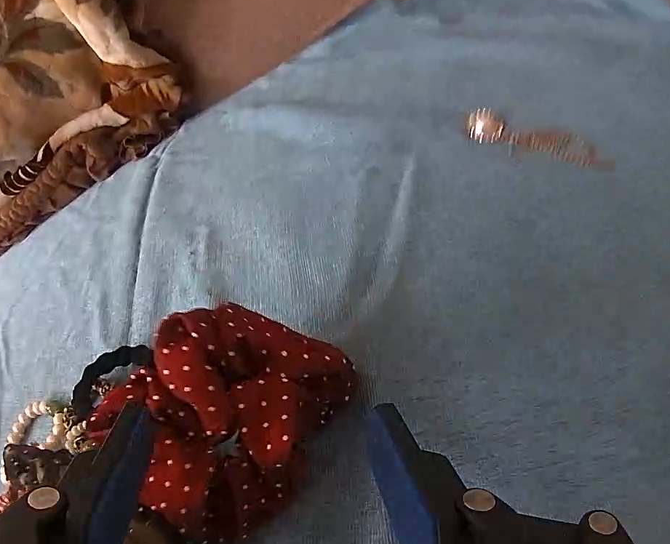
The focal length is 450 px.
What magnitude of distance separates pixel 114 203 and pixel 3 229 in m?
0.205

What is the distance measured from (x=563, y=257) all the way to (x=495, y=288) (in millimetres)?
33

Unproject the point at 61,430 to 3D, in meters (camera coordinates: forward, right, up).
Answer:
(0.219, -0.162, -0.096)

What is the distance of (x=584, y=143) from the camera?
0.198m

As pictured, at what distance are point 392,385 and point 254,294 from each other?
93 mm

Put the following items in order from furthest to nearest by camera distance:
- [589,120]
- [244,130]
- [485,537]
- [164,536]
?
[244,130], [589,120], [164,536], [485,537]

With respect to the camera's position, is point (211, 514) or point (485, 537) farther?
point (211, 514)

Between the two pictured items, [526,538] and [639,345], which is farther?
[639,345]

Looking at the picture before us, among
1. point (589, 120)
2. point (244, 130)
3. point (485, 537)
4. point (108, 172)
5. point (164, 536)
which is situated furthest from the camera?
point (108, 172)

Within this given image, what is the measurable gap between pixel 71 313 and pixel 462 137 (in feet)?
0.965

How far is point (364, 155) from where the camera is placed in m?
0.258

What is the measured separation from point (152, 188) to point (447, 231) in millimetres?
262

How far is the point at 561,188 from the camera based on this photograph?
189mm

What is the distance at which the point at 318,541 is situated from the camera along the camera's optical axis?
0.461 ft

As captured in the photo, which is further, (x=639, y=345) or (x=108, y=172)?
(x=108, y=172)

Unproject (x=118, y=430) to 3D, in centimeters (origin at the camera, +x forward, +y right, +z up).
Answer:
(9.6, -5.2, -3.9)

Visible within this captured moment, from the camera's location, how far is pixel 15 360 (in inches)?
11.47

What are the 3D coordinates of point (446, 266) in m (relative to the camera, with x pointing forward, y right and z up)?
(0.191, 0.049, 0.003)

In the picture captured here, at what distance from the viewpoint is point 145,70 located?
38.0cm

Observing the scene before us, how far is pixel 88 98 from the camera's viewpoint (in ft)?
1.298

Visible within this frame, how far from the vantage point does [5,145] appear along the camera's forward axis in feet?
1.199

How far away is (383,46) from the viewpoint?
334 millimetres

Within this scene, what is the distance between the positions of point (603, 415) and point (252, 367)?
12.6cm
